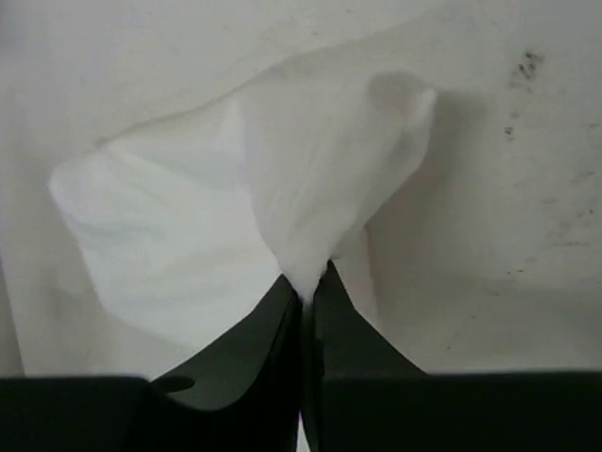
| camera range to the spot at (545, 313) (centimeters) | 15.7 |
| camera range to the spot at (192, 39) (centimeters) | 27.5 |
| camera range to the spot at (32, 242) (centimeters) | 58.9 |
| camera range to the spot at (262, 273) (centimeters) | 26.3 |
